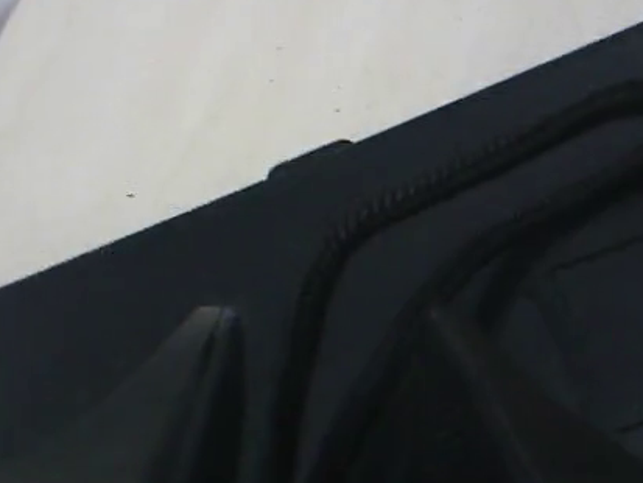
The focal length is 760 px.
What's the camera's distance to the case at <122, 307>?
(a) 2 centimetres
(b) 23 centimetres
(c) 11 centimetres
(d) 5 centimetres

(b) 23 centimetres

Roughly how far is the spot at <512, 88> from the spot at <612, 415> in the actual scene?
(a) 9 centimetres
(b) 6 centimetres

(a) 9 centimetres

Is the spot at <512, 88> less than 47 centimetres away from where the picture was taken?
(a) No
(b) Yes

(b) Yes

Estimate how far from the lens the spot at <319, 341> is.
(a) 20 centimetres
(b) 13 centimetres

(a) 20 centimetres

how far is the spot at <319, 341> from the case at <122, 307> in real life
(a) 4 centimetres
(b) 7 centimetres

(b) 7 centimetres

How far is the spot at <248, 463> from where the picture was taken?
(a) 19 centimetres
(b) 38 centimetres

(a) 19 centimetres

